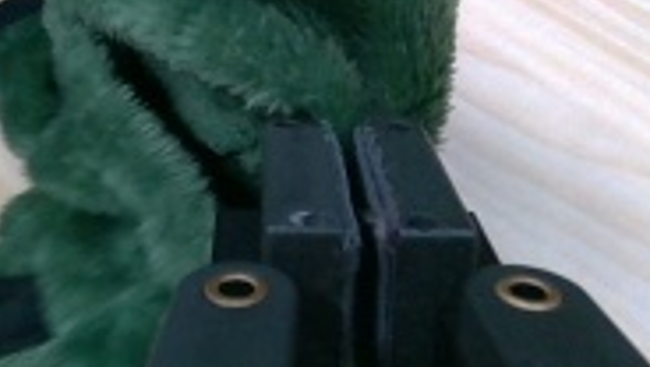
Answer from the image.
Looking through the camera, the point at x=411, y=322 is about 7.9 cm away.
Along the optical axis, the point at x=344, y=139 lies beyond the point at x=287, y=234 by 3.3 cm.
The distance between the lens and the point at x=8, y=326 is 17.9 cm.
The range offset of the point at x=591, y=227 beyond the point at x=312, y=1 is 12.5 cm.
